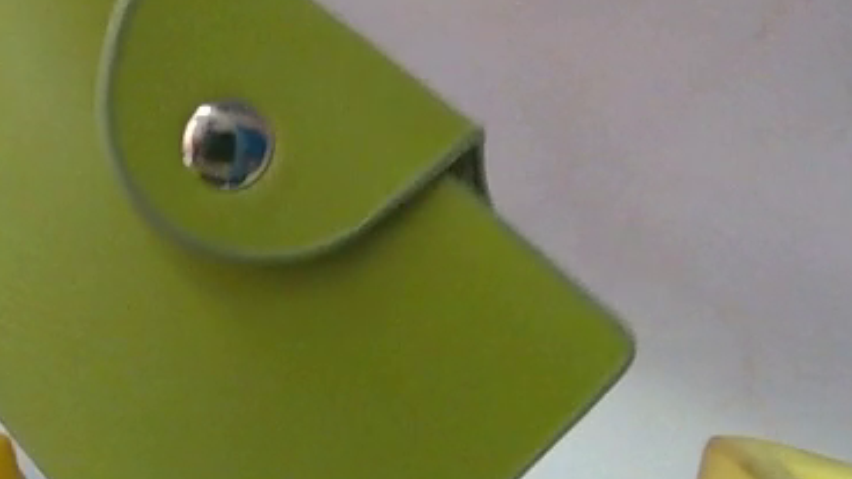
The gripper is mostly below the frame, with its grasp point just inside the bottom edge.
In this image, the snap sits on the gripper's left.
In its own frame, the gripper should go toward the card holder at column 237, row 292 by 0.6 inches to the left and 0.3 inches up.
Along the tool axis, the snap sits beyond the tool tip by 0.9 inches.
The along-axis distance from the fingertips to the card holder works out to 0.9 inches.
